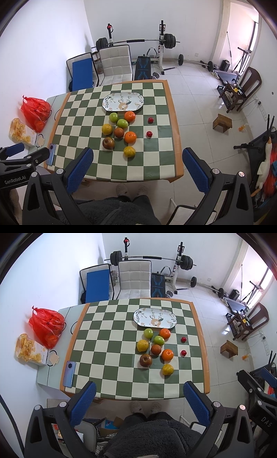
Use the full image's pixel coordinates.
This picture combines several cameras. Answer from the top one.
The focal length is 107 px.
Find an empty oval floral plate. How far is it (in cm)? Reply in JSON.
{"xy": [108, 102], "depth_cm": 70.8}
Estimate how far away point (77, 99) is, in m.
0.762
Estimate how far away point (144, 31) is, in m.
1.659
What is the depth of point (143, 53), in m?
2.119
